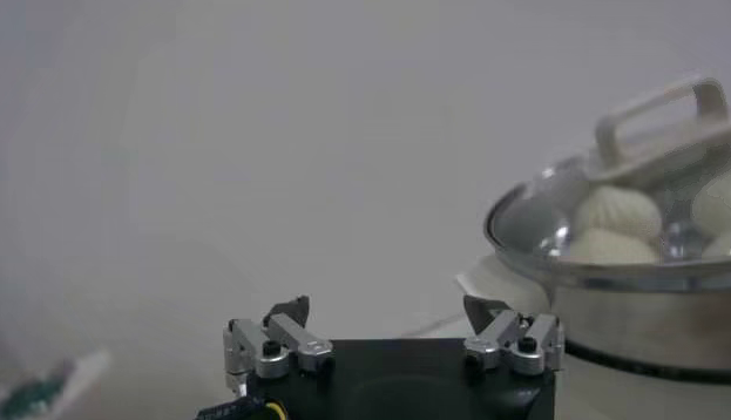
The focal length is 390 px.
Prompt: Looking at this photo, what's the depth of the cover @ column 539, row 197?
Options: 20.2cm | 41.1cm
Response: 41.1cm

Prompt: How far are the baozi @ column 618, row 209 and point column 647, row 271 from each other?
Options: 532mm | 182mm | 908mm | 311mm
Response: 182mm

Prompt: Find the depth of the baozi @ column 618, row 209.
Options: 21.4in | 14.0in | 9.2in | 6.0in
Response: 14.0in

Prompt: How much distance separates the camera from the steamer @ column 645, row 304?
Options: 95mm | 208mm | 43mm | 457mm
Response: 208mm

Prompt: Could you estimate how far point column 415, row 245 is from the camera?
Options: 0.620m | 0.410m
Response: 0.620m

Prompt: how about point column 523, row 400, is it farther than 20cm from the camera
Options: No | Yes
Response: No

